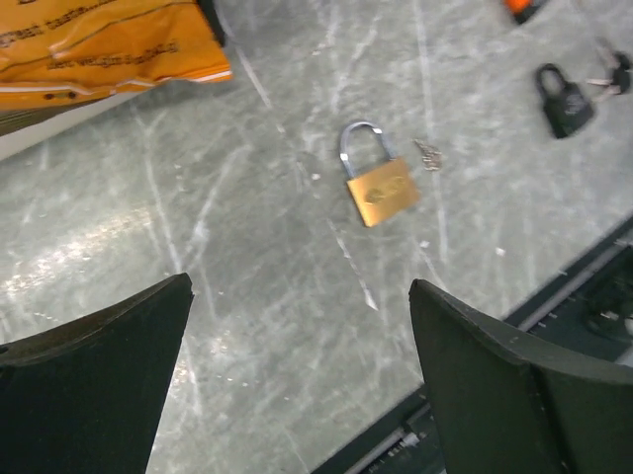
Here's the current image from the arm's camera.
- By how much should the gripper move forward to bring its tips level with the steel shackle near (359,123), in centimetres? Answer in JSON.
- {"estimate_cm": 26}
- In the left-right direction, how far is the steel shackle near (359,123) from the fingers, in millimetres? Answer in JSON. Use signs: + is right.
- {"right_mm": 47}
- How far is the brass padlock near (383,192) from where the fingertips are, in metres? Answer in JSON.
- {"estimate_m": 0.26}
